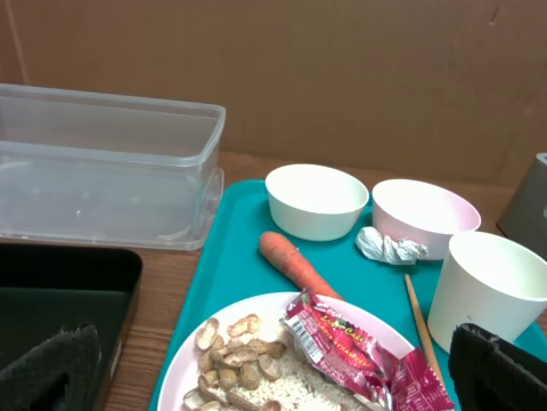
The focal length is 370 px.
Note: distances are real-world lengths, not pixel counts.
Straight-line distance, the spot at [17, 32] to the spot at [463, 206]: 67.2 cm.
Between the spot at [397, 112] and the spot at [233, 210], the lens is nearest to the spot at [233, 210].
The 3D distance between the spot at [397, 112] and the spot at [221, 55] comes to 28.0 cm.
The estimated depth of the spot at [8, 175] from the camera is 34.3 cm.
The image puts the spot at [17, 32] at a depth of 55.5 cm.
